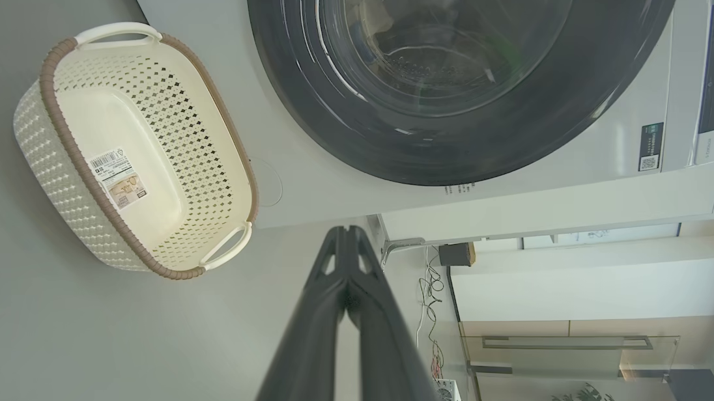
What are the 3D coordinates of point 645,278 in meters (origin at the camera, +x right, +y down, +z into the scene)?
(2.889, 0.788, 3.215)

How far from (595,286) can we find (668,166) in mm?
3771

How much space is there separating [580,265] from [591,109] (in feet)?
12.155

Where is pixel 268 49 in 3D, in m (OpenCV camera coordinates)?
(-0.124, -0.211, 0.429)

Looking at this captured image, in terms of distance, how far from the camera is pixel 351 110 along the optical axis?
0.458 metres

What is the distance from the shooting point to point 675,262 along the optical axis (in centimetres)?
306.1

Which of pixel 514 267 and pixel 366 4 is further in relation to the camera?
pixel 514 267

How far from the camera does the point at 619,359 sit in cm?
382.1

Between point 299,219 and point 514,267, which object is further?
point 514,267

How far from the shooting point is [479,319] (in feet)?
13.542

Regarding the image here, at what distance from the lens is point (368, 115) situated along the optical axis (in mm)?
463

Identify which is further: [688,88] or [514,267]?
[514,267]

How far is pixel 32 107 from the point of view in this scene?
0.892 feet

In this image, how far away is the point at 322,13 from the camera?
429mm

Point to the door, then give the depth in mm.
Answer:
[612,92], 362 mm

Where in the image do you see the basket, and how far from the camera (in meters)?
(188, 131), 0.482 meters

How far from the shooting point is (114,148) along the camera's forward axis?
42.8cm

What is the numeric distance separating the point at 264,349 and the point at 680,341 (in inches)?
191.97

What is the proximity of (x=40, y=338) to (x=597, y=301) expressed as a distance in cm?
443.4
